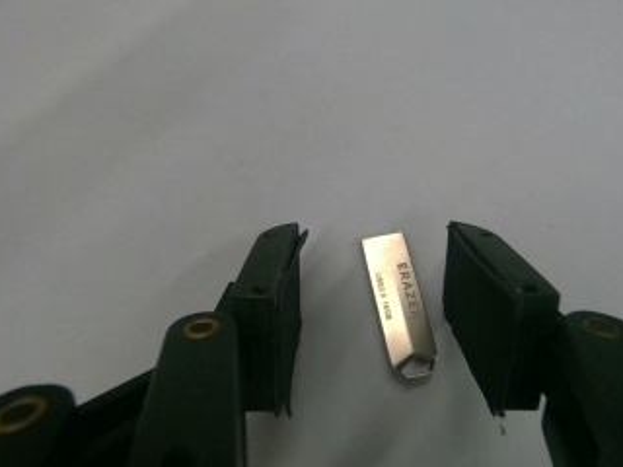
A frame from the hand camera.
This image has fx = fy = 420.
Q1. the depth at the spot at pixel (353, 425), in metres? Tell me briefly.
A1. The distance between the lens and the spot at pixel (353, 425) is 0.101 metres.

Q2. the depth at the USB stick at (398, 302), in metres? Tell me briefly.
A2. The distance between the lens and the USB stick at (398, 302) is 0.110 metres.

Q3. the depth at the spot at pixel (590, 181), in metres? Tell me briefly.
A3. The distance between the lens and the spot at pixel (590, 181) is 0.124 metres.

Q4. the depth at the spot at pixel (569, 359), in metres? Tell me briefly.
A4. The distance between the lens and the spot at pixel (569, 359) is 0.060 metres.

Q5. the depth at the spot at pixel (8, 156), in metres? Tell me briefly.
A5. The distance between the lens and the spot at pixel (8, 156) is 0.130 metres.

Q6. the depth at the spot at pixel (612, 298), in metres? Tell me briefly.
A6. The distance between the lens and the spot at pixel (612, 298) is 0.111 metres.

